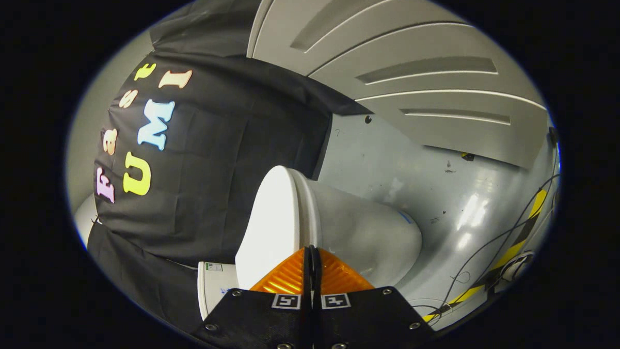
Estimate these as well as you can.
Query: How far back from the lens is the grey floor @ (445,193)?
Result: 14.3 inches from the camera.
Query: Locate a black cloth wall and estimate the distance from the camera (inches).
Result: (212,157), 36.0 inches
